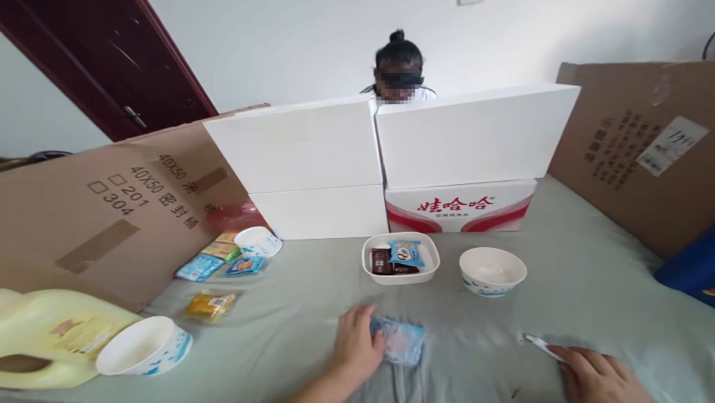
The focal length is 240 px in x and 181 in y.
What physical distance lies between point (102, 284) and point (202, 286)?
18.7 cm

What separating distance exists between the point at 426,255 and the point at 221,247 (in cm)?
59.8

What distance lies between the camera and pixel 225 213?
839 mm

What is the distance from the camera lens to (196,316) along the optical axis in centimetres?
50.7

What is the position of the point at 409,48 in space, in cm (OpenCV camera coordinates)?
(18.5, -70.2, 89.3)

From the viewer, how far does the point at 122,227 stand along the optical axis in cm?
56.7

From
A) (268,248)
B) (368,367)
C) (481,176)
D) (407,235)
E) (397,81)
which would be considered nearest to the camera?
(368,367)

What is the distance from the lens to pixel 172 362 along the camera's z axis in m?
0.419

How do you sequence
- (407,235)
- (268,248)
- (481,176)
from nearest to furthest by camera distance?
(481,176)
(407,235)
(268,248)

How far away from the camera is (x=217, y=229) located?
811mm

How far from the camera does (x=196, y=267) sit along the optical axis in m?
0.653

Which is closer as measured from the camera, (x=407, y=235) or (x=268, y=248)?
(x=407, y=235)

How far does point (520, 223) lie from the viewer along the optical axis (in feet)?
2.027

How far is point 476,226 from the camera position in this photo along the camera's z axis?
62.5 cm

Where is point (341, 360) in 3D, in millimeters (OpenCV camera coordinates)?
(-23, 308, 327)

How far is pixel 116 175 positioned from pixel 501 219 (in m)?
0.947

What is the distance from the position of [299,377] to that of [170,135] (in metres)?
0.833

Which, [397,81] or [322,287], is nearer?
[322,287]

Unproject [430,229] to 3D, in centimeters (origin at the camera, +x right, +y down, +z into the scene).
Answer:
(20.7, 10.7, 66.1)

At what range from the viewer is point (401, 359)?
357mm

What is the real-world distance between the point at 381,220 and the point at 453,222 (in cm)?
19.0

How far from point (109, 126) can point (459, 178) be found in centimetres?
242.4

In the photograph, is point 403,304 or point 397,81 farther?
point 397,81
